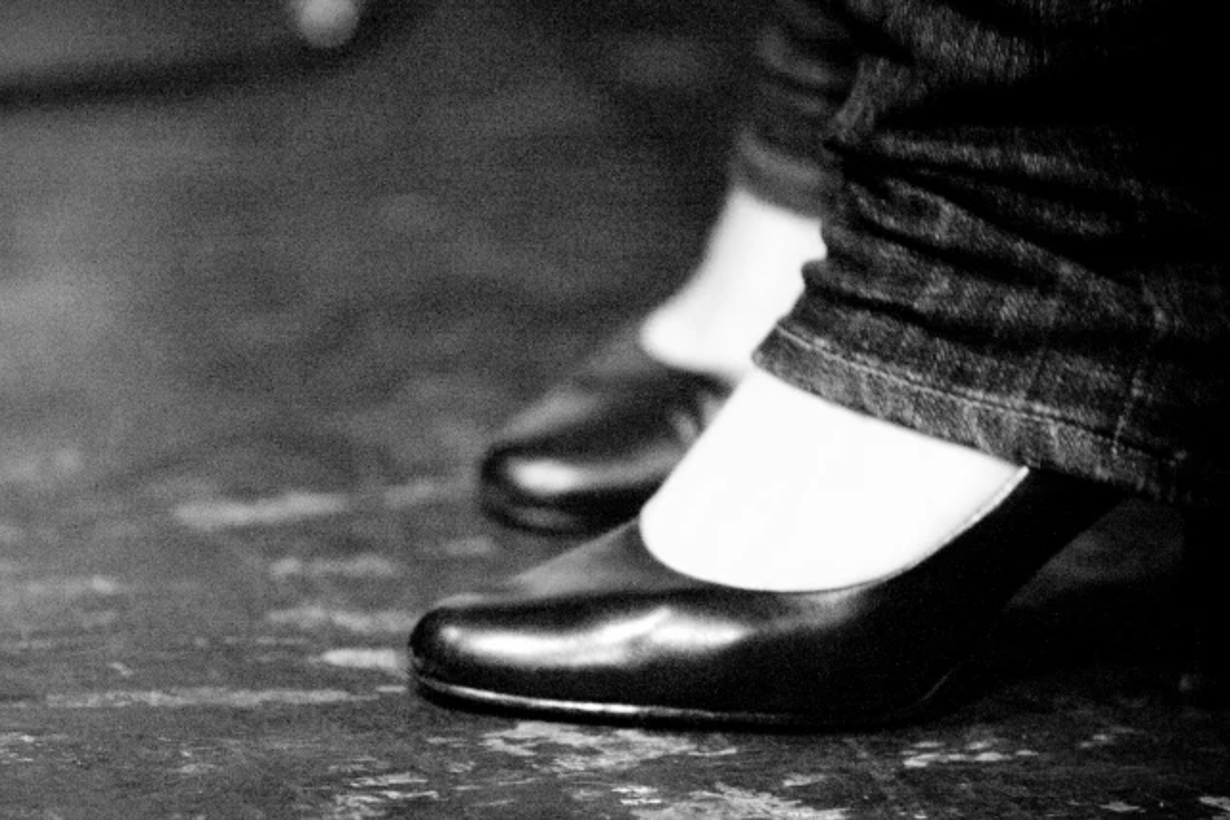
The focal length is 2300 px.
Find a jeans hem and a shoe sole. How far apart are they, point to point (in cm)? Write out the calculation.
Jeans hem: at (985, 422), depth ≈ 68.2 cm
Shoe sole: at (681, 713), depth ≈ 71.0 cm
Gap in the image plane ≈ 12.5 cm
Depth gap = 71.0 − 68.2 = 2.8 cm
Straight-line distance = √(gap in the image plane² + depth gap²) = √(12.5² + 2.8²) = 12.8 cm
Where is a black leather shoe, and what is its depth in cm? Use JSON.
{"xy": [740, 637], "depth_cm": 69.7}
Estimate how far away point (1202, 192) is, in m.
0.666
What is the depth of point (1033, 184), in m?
0.662
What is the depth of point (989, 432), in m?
0.682
